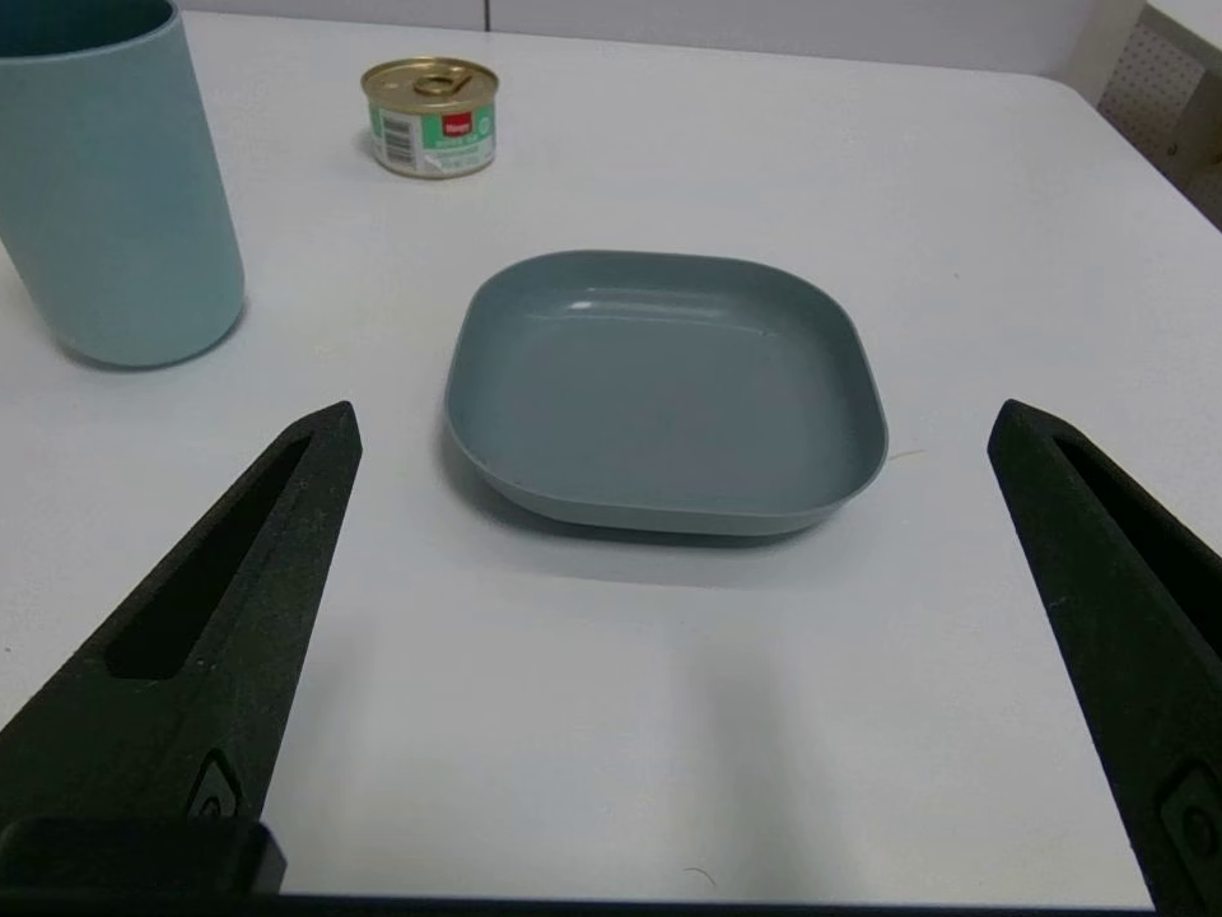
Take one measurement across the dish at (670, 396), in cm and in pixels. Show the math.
Physical size: about 13.9 cm
Edges: (449, 378), (883, 409)
Apparent size = sqrt((883 - 449)^2 + (409 - 378)^2) = 435 px
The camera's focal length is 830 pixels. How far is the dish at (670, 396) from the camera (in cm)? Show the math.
Depth = focal length * physical size / apparent size = 830 * 13.9 / 435 = 26.5 cm
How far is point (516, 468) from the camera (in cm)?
26.3
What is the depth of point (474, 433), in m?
0.263
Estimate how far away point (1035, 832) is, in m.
0.191
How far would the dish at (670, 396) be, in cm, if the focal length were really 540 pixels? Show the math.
Depth = focal length * physical size / apparent size = 540 * 13.9 / 435 = 17.3 cm
